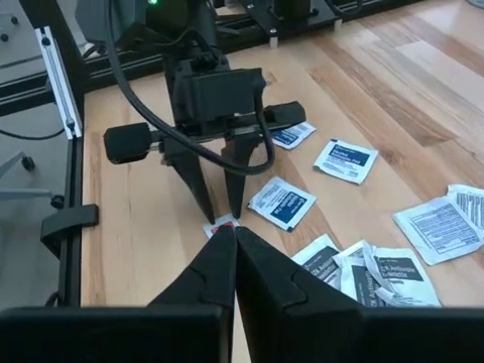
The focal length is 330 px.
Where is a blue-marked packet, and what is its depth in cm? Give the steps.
Position in the image: (281, 202)
Edges: (262, 189), (303, 215)
Apparent span = sqrt((303 - 262)**2 + (215 - 189)**2) = 49 px
Physical span ~ 4.8 cm
Depth = focal length * physical span / apparent span = 330 * 4.8 / 49 = 32.3 cm
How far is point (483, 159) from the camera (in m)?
0.31
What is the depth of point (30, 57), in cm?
263.9
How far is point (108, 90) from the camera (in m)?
0.51
